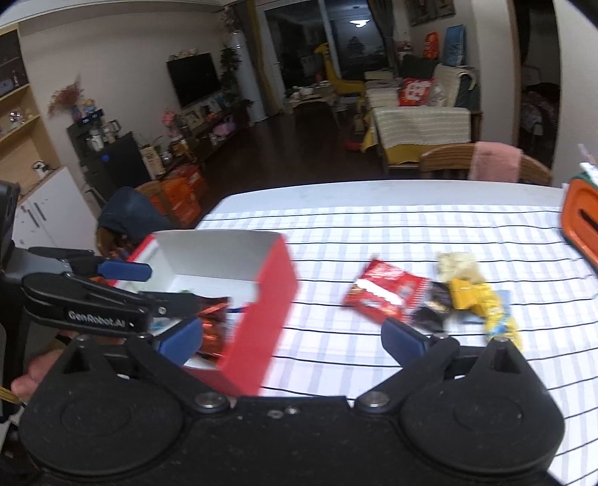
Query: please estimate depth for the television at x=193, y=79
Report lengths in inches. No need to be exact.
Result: 120 in
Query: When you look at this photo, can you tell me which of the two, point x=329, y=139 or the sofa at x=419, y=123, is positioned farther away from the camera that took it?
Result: point x=329, y=139
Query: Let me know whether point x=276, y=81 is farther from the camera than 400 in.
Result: no
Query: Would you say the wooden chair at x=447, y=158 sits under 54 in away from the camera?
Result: yes
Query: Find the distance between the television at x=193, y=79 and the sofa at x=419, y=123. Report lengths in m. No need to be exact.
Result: 3.05 m
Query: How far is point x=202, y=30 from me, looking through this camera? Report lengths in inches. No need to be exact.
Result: 120 in
